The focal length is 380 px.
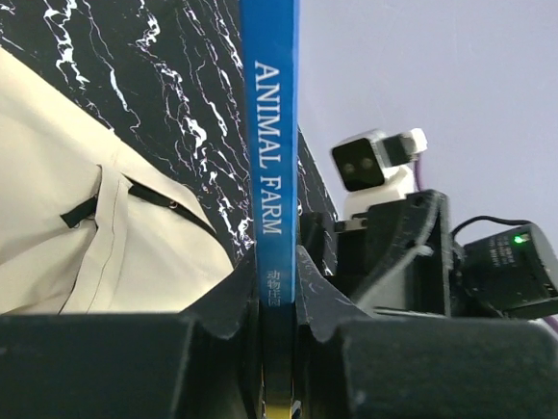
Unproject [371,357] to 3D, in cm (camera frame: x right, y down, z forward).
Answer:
(0.9, 1.4, 3.4)

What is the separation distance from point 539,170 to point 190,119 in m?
0.53

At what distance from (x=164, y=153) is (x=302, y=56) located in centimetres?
40.1

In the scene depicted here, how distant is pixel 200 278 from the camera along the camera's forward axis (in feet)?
1.21

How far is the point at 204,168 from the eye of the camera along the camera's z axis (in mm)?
483

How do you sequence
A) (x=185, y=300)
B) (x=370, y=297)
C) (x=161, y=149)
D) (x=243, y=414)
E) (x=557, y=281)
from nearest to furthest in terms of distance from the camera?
(x=243, y=414), (x=370, y=297), (x=557, y=281), (x=185, y=300), (x=161, y=149)

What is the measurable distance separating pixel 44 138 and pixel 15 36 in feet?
0.46

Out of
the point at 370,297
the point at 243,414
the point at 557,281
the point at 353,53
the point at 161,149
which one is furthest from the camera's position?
the point at 353,53

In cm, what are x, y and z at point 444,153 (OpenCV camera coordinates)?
(28.8, -9.7, 64.4)

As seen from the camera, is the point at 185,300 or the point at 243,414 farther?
the point at 185,300

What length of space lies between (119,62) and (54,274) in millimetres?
287

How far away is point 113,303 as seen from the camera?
26.5 cm

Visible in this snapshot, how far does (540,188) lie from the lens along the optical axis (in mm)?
584

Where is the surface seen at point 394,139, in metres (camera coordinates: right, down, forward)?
(0.089, -0.054, 0.288)

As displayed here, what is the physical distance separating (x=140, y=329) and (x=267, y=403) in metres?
0.09

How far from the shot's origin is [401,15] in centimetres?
61.2

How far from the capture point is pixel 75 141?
0.32 metres

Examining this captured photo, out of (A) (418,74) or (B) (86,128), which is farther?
(A) (418,74)

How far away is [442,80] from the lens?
611 millimetres

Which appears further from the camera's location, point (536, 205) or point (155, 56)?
point (536, 205)

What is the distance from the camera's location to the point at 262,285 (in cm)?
9.0

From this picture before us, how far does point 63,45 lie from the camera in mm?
377

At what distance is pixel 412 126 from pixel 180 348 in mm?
687
